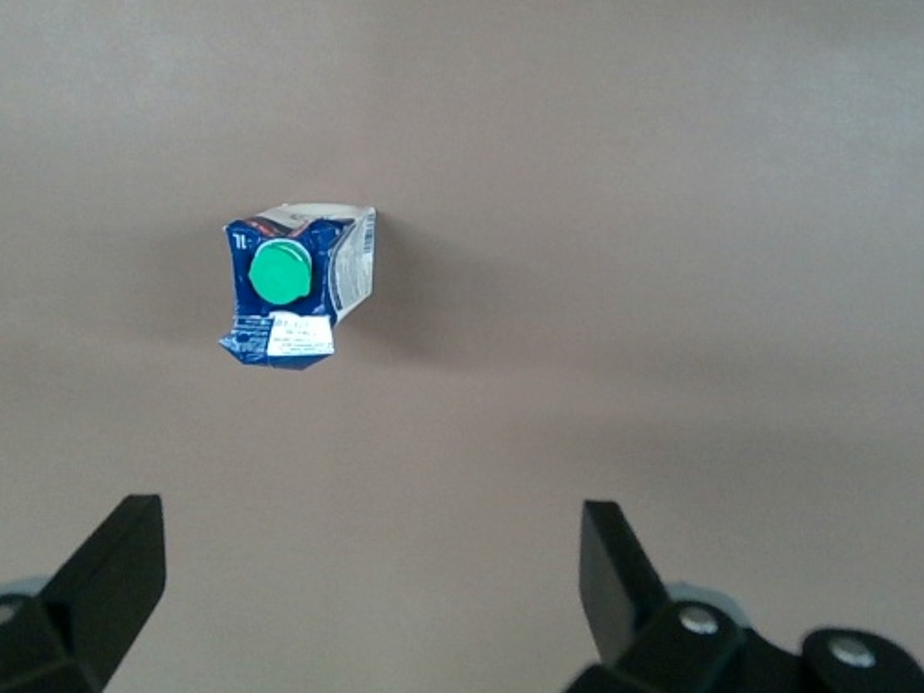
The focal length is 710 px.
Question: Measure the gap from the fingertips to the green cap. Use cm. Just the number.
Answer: 21.7

